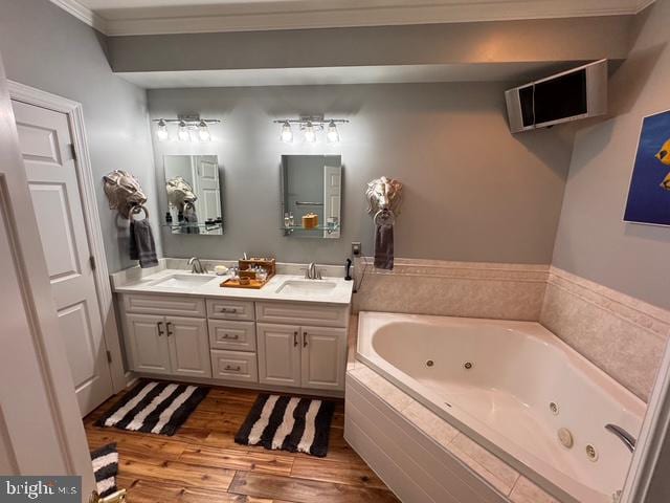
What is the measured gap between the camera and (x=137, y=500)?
1472mm

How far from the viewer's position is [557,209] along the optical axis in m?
2.12

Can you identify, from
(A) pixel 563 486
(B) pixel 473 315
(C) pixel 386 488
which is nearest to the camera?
(A) pixel 563 486

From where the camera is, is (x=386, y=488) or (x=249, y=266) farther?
(x=249, y=266)

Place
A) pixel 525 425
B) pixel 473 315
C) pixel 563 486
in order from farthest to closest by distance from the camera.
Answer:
pixel 473 315
pixel 525 425
pixel 563 486

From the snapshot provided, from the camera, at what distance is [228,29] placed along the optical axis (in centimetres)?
188

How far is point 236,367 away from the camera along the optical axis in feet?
7.18

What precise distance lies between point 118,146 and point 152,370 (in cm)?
181

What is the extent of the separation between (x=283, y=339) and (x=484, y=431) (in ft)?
4.49

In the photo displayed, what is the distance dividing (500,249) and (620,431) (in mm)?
1271

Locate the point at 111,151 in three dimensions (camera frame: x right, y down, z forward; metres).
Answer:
(-1.69, -0.76, 2.08)

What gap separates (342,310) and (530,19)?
2204mm

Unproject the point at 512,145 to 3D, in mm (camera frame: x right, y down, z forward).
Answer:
(1348, -807, 2092)

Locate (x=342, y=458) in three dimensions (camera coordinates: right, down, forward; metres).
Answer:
(0.05, 1.29, 1.72)

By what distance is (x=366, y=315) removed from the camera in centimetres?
236

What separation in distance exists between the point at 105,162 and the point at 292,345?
195 centimetres

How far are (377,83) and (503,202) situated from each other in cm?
136

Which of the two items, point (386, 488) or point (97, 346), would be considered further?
point (97, 346)

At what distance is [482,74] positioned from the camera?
194 cm

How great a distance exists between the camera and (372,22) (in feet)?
5.88

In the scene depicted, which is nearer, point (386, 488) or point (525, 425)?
point (386, 488)

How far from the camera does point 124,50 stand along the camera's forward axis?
6.55ft

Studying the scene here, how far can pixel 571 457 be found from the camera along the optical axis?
1617mm
